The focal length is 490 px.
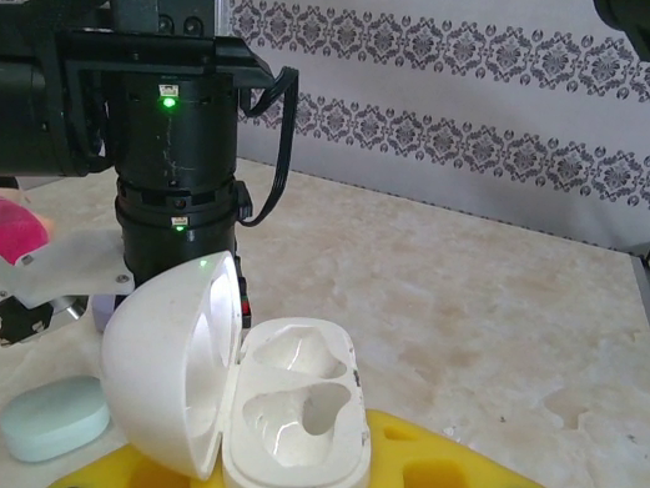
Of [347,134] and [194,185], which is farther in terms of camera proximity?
[347,134]

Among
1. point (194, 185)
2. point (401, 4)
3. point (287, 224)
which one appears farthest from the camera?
point (401, 4)

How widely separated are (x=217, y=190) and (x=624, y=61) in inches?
24.68

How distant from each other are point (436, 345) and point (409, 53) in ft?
1.611

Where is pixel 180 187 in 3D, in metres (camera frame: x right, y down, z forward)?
(-0.063, -0.024, 0.211)

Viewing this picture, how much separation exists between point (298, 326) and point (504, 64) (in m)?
0.700

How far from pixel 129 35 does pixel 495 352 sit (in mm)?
358

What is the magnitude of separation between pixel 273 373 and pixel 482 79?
72.2 cm

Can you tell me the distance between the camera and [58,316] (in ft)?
0.772

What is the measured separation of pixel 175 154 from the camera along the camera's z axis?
204 millimetres

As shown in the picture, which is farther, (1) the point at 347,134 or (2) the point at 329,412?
(1) the point at 347,134

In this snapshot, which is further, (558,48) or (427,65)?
(427,65)

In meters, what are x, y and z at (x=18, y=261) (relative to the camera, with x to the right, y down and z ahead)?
(-0.158, 0.009, 0.240)

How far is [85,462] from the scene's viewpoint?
26.6 cm

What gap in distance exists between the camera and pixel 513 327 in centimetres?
44.9

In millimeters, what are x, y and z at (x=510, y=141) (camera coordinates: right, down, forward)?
(266, -147, 727)

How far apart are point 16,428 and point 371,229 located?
1.443 ft

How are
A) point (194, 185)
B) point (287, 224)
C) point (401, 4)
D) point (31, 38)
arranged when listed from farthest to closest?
point (401, 4), point (287, 224), point (194, 185), point (31, 38)

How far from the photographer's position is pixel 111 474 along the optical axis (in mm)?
63

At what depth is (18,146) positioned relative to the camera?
0.187m

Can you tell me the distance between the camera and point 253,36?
0.828 m

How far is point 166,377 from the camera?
0.191 ft

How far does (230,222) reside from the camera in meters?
0.238
